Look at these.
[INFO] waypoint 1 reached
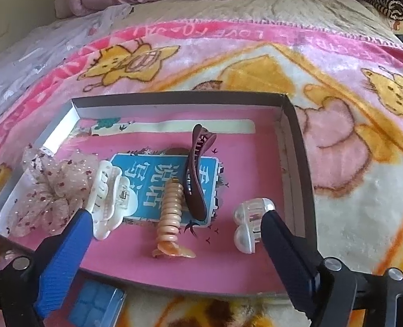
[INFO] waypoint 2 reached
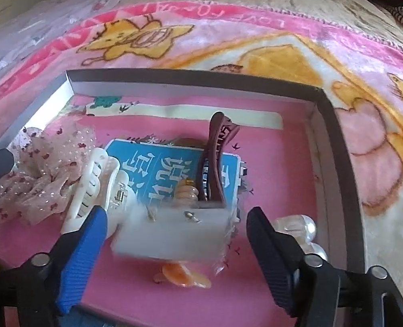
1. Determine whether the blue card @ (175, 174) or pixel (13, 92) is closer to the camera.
blue card @ (175, 174)
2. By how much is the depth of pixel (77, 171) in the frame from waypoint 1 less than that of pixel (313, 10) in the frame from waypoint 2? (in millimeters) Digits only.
408
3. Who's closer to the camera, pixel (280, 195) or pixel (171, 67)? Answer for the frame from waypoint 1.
pixel (280, 195)
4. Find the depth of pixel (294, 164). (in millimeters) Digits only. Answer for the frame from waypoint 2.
208
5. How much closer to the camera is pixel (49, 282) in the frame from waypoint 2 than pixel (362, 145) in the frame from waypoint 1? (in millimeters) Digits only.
197
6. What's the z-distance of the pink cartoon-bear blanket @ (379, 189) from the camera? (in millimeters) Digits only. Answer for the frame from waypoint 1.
213
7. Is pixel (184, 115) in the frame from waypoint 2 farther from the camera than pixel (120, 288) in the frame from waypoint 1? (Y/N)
Y
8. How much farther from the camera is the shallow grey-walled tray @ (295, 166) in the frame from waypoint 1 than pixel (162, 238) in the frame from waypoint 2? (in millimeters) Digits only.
94
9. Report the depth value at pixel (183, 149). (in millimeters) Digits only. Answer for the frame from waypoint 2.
218
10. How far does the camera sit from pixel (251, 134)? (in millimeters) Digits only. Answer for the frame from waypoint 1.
288
